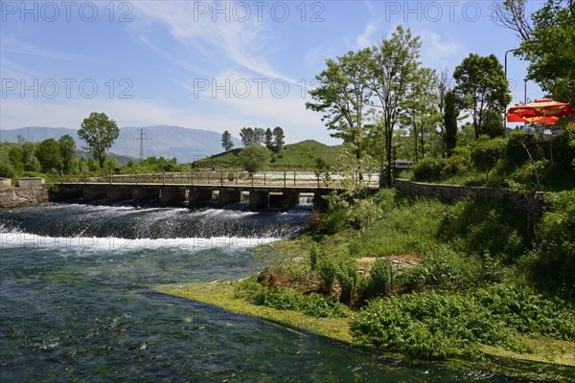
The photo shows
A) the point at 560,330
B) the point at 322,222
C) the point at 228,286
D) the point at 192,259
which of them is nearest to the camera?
the point at 560,330

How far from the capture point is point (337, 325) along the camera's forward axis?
10.8 metres

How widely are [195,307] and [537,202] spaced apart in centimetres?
1155

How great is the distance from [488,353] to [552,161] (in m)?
10.5

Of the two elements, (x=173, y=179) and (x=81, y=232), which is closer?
(x=81, y=232)

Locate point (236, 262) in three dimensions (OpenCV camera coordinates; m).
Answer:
(-2.28, 3.18, 18.56)

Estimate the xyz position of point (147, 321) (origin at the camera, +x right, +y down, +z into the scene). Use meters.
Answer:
(-3.81, 3.52, 11.30)

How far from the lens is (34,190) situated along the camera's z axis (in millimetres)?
37375

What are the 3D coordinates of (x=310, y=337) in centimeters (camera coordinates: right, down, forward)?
(57, 356, 1016)

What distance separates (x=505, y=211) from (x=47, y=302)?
623 inches

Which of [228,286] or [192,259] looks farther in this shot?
[192,259]

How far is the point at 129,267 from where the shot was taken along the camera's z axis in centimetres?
1784

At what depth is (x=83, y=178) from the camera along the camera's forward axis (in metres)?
40.9

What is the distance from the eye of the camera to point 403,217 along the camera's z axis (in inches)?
760

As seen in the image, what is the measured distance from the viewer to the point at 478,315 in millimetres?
9977

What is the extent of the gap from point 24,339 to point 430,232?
13.9 m

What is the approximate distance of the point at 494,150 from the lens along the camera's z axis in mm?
17406

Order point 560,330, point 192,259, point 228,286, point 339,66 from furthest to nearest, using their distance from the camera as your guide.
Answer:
point 339,66
point 192,259
point 228,286
point 560,330

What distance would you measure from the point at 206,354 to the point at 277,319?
2.54 metres

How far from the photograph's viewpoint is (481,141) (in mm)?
22125

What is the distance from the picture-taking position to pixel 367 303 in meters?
11.8

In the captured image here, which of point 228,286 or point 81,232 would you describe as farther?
point 81,232

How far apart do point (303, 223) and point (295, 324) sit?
49.1 ft
